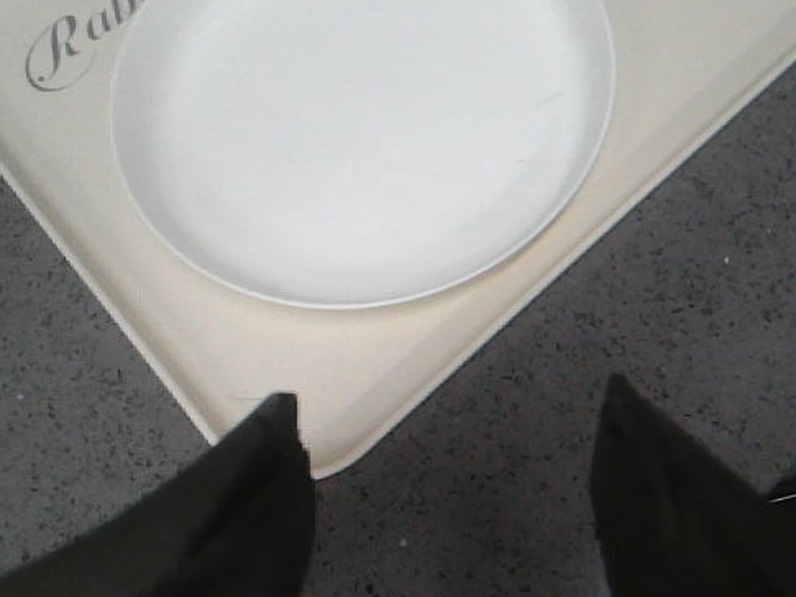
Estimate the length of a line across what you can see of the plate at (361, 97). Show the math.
True span ≈ 18.3 cm
Opposite edges: (110, 109), (611, 109)
Apparent span = 611 - 110 = 501 px
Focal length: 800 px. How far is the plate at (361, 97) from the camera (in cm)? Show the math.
Depth = focal length * true span / apparent span = 800 * 18.3 / 501 = 29.2 cm
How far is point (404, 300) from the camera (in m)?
0.268
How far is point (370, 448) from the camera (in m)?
0.263
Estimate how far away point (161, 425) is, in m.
0.273
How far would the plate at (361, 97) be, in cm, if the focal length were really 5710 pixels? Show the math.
Depth = focal length * true span / apparent span = 5710 * 18.3 / 501 = 208.6 cm
